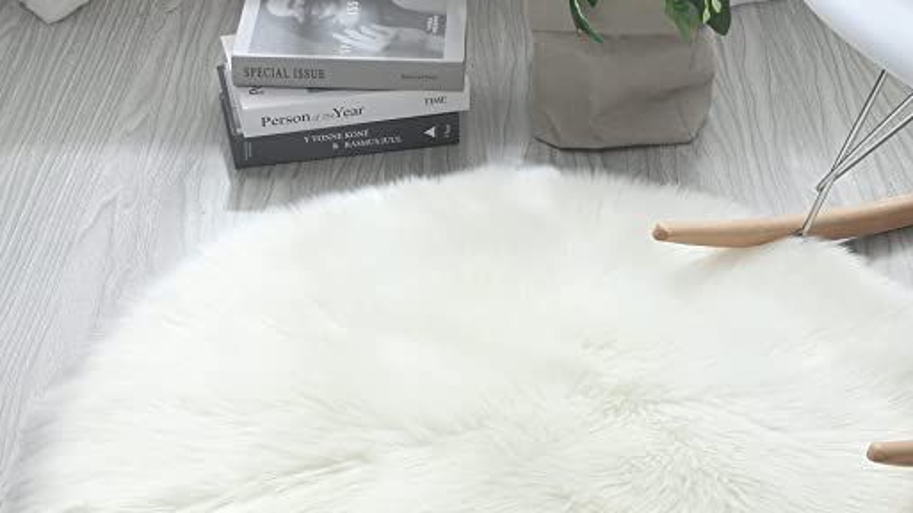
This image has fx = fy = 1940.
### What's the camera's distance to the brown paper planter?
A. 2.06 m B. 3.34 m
A

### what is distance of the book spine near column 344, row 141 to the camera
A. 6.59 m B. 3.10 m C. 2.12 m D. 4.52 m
C

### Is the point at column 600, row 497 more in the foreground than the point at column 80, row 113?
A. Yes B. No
A

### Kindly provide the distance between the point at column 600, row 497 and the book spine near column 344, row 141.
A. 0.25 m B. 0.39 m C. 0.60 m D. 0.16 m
C

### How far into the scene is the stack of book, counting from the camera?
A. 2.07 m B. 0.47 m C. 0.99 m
A

